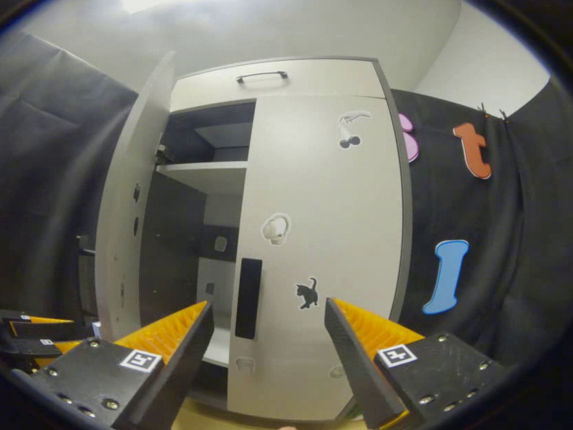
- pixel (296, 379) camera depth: 26 centimeters
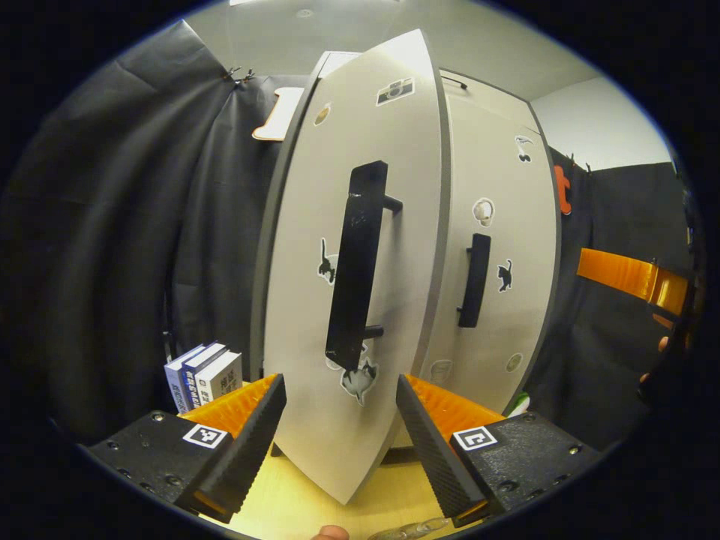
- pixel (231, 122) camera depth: 62 centimeters
